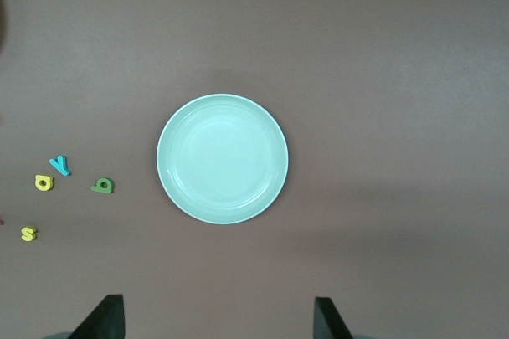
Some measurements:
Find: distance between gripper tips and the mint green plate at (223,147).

14.3 in

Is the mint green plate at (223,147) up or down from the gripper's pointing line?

up

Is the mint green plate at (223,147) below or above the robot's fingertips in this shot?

above

